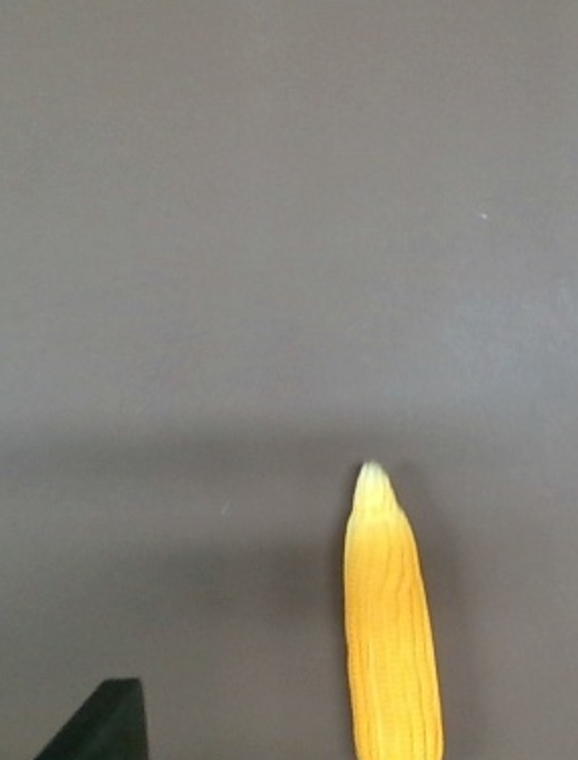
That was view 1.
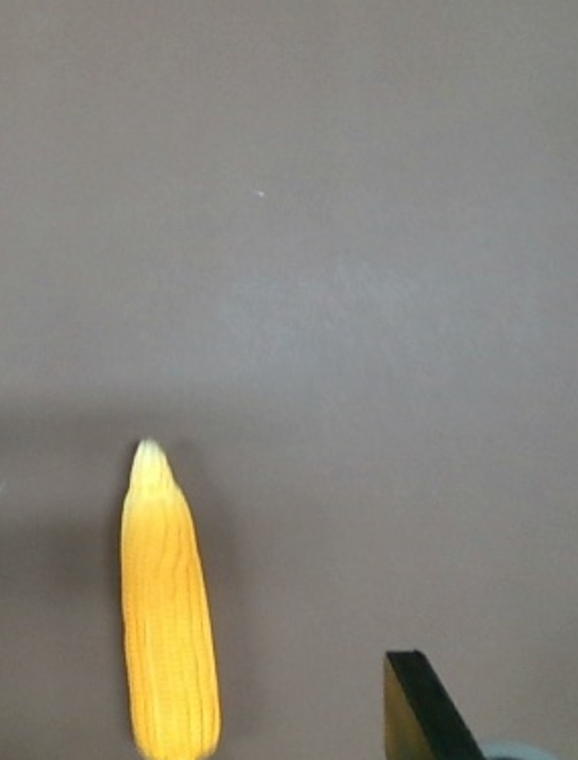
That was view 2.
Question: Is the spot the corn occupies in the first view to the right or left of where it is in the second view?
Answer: right

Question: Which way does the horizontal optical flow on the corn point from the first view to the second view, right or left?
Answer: left

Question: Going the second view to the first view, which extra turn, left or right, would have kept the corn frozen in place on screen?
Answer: right

